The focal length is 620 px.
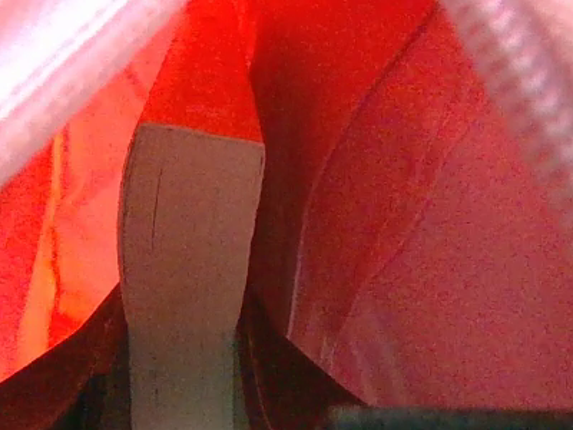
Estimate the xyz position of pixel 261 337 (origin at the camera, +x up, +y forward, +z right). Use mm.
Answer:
(-21, 106, -5)

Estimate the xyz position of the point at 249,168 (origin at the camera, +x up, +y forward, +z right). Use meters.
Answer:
(0.008, 0.104, -0.006)

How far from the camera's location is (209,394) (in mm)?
115

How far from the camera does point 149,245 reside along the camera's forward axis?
0.104 metres

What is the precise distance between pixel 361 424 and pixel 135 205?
7.3 cm

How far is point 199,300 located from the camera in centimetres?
11.0

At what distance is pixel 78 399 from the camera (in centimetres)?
7.6

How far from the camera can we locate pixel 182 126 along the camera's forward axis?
0.100 metres

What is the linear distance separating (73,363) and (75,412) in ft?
0.062

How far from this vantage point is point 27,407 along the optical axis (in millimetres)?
72

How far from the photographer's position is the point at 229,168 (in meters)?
0.103

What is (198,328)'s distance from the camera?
111mm

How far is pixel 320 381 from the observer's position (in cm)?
8.8

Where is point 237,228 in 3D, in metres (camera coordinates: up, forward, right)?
(-0.002, 0.107, -0.009)
